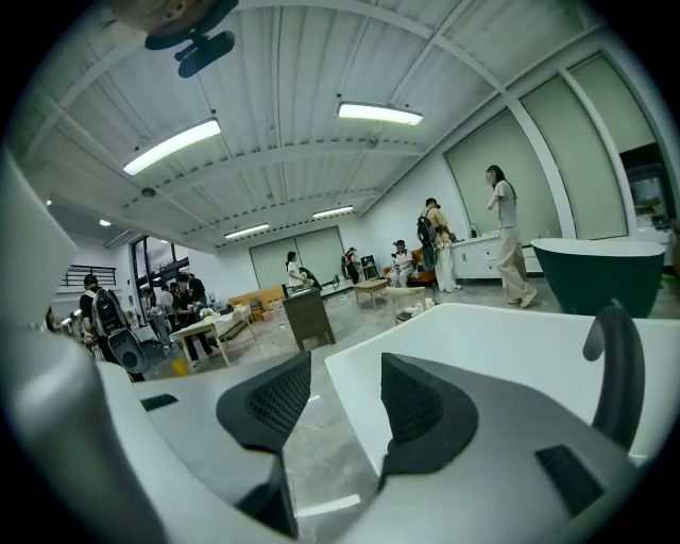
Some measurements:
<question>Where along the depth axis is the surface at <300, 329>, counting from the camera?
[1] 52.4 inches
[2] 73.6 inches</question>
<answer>[2] 73.6 inches</answer>
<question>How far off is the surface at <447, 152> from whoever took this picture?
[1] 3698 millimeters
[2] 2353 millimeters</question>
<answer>[2] 2353 millimeters</answer>
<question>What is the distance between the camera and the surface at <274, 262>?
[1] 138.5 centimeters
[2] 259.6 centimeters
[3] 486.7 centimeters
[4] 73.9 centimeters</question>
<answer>[3] 486.7 centimeters</answer>
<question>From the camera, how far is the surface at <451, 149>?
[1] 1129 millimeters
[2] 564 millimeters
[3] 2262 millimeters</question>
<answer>[3] 2262 millimeters</answer>
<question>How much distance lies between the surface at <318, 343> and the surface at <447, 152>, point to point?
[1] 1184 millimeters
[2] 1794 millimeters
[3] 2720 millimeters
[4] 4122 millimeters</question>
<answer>[4] 4122 millimeters</answer>
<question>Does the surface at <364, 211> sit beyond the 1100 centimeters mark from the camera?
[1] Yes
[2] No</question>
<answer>[2] No</answer>
